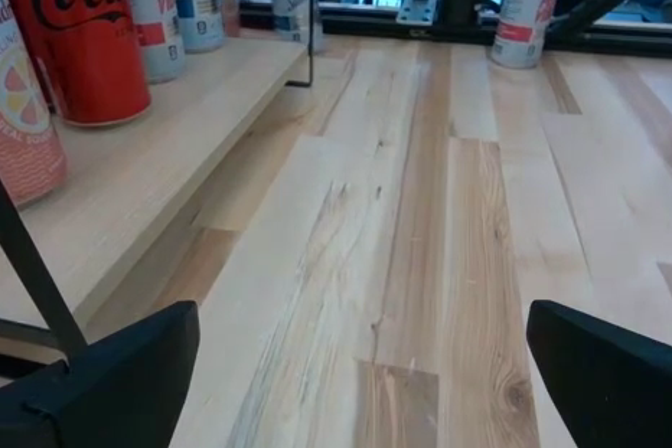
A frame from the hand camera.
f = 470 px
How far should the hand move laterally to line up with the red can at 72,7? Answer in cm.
Left by 16.2 cm

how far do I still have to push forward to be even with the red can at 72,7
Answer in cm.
Approximately 21.6 cm

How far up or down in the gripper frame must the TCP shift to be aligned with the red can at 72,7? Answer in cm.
Up by 9.3 cm

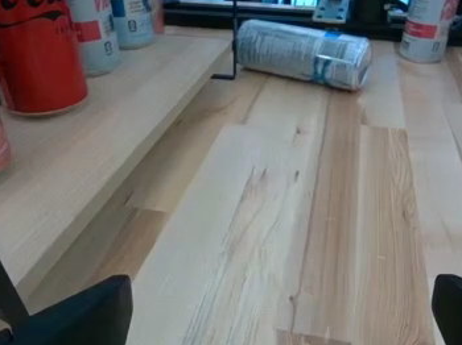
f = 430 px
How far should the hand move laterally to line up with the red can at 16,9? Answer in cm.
Left by 16.3 cm

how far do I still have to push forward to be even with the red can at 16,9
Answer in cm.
Approximately 21.6 cm

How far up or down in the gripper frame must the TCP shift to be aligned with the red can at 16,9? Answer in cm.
Up by 9.2 cm

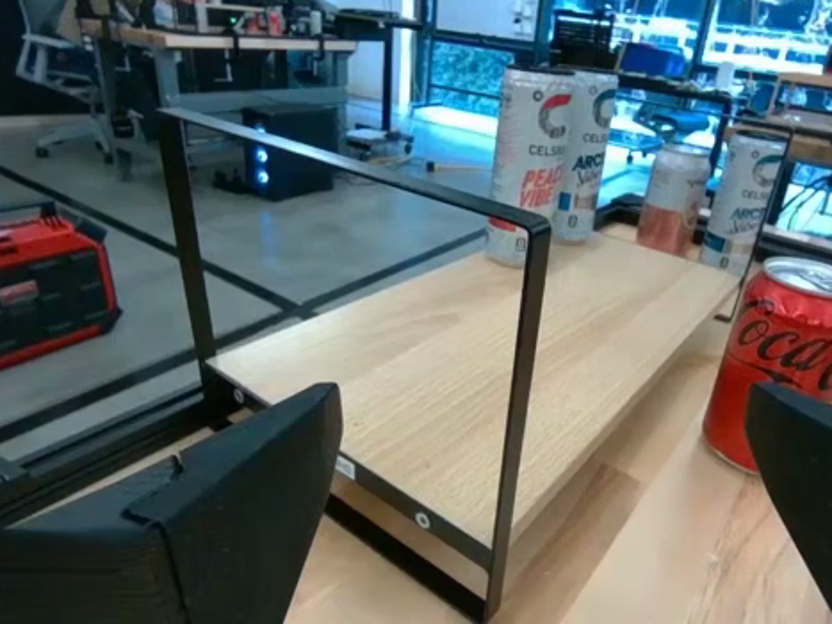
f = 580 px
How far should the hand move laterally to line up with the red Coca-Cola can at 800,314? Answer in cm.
Right by 15.7 cm

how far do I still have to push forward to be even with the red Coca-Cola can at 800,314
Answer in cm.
Approximately 19.6 cm

